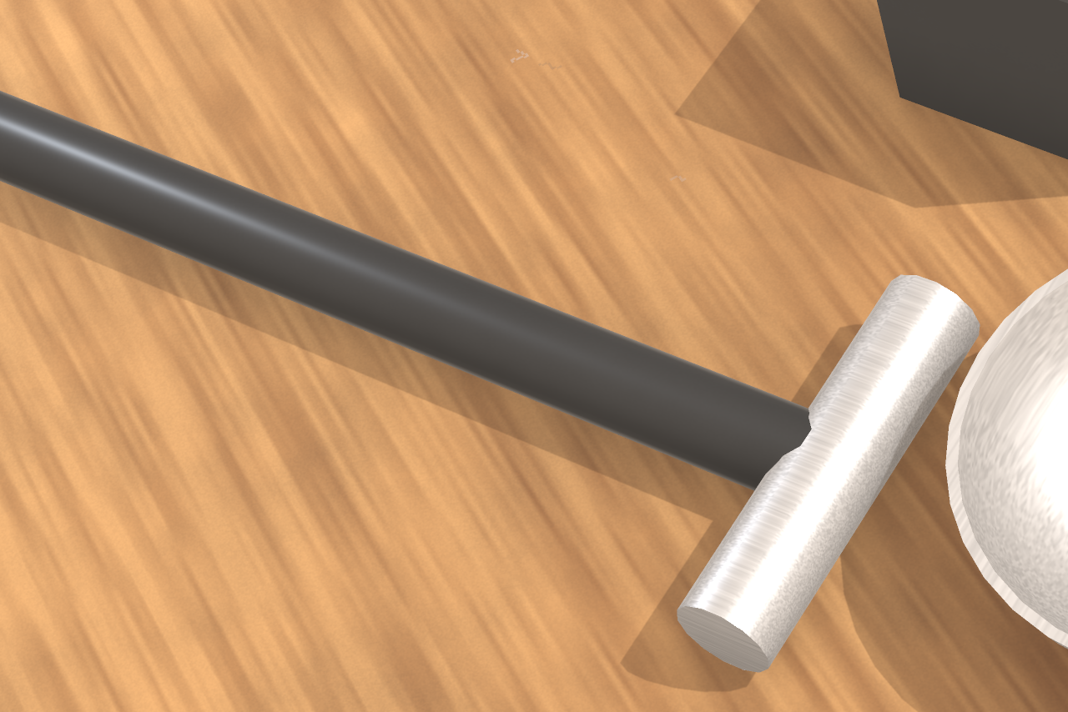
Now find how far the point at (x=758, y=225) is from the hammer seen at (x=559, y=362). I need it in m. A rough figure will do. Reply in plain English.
~0.08m
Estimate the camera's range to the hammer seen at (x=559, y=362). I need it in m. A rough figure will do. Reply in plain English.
0.87m, roughly.
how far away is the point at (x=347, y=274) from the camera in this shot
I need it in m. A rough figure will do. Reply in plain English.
Estimated at 0.90m.
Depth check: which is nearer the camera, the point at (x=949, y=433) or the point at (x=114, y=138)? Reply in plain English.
It's the point at (x=949, y=433).
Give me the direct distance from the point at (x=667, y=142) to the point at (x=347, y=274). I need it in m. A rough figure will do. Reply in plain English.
Somewhere around 0.10m.
